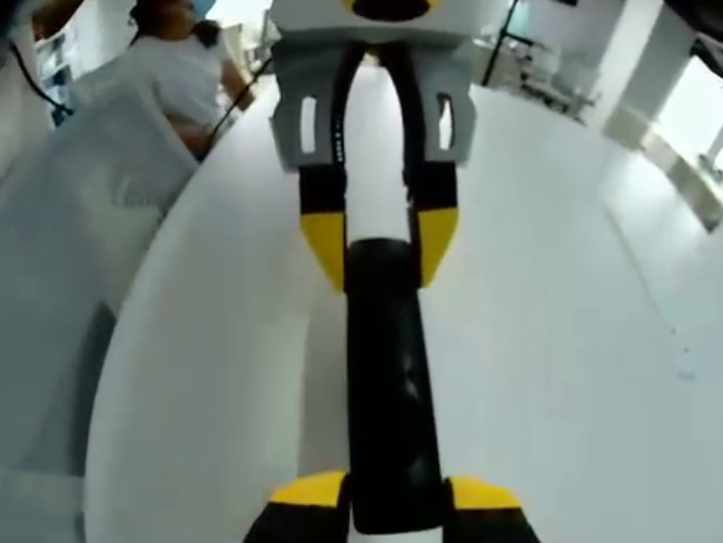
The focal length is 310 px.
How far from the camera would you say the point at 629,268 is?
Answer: 29.4 cm
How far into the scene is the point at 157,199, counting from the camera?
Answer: 29.8 cm
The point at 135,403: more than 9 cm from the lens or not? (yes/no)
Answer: yes
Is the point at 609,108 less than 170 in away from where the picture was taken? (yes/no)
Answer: yes
